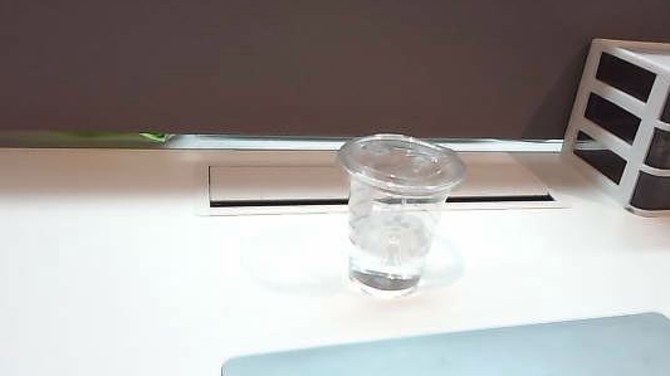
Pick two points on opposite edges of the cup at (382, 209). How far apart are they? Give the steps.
Physical size ≈ 12.2 cm
Edges: (352, 279), (413, 137)
Size in the image = sqrt((413 - 352)^2 + (279 - 137)^2) = 155 px
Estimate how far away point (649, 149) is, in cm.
60.1
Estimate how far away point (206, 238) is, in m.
0.488
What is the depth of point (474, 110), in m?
0.700
